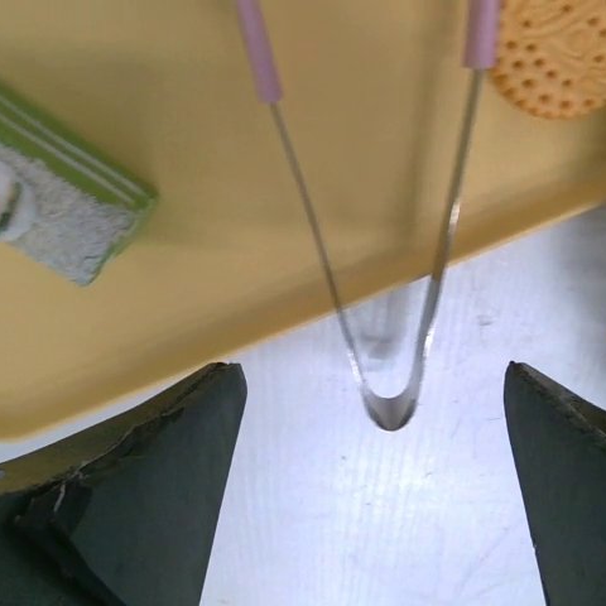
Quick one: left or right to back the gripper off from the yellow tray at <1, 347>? Right
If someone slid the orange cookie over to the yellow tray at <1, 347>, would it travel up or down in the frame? Down
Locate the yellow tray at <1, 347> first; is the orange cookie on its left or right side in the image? Right
